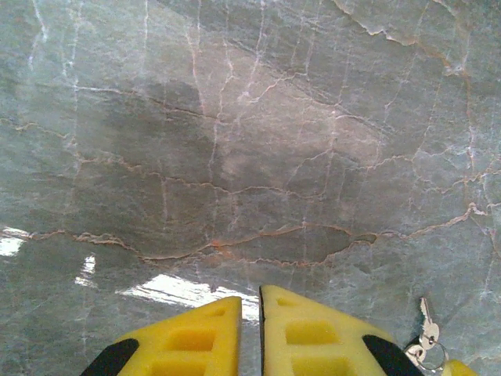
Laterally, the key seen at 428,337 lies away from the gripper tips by 93 mm to the right.
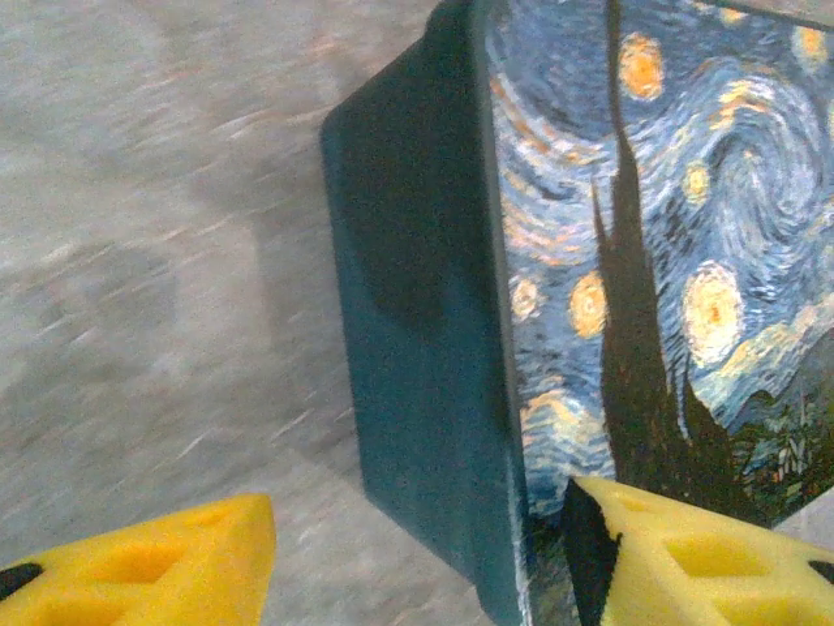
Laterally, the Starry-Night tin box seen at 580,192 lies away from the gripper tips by 29 mm to the right.
